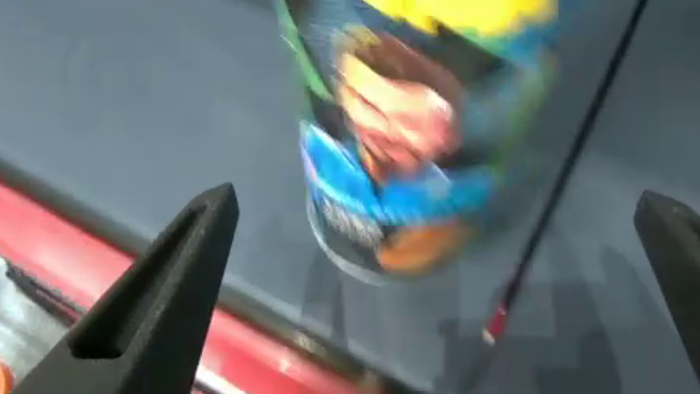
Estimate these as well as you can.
<question>How far away does point (594, 194) sit from the point where this was shot, in m? No need to be exact.</question>
<answer>0.20</answer>
<question>Can you measure point (594, 194) to point (334, 391), in m? No need to be exact.</question>
<answer>0.13</answer>
<question>If you measured from the camera, how much farther would point (66, 283) be than point (334, 391), in m? No need to be exact.</question>
<answer>0.04</answer>
<question>What is the depth value of point (661, 175), in m? No need to be exact.</question>
<answer>0.20</answer>
<question>Is distance camera to point (163, 285) smaller than 0.2 metres? (Y/N)</question>
<answer>Y.</answer>
<question>So which is further, point (543, 254) or point (145, 224)?</question>
<answer>point (145, 224)</answer>
<question>If I drew a straight line from point (163, 285) to point (543, 254), how long would it be, in m? No need to be exact.</question>
<answer>0.14</answer>
